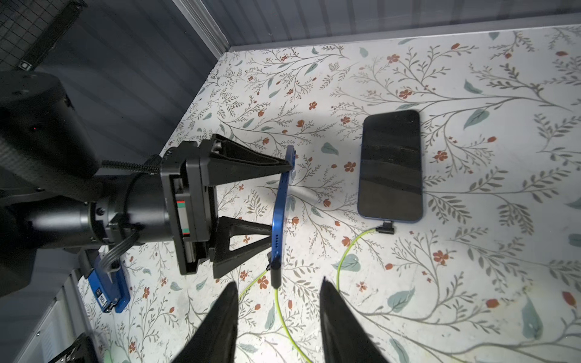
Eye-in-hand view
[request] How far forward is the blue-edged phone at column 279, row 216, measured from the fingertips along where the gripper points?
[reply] about 0.062 m
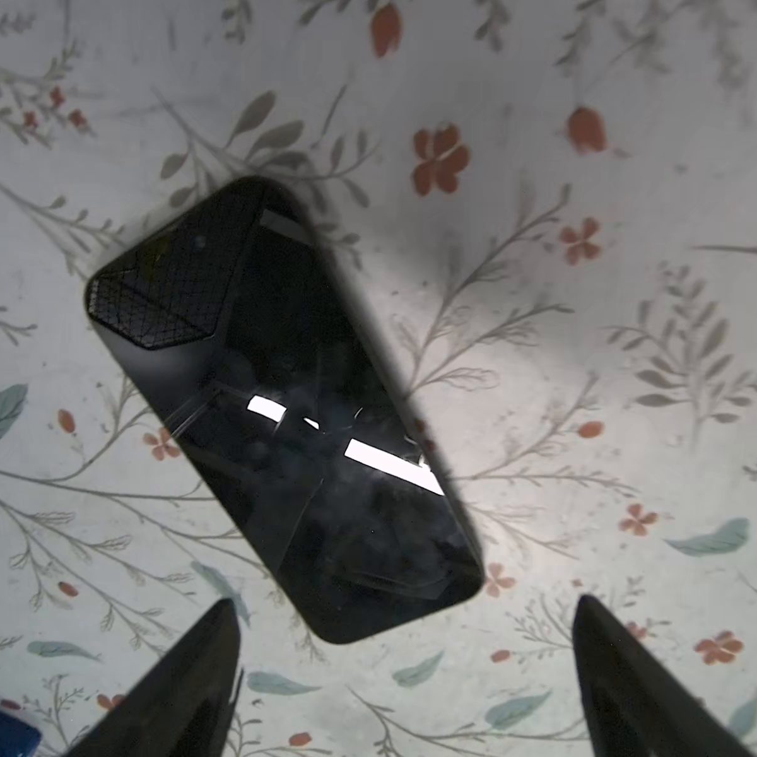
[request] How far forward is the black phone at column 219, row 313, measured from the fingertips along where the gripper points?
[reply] about 0.054 m
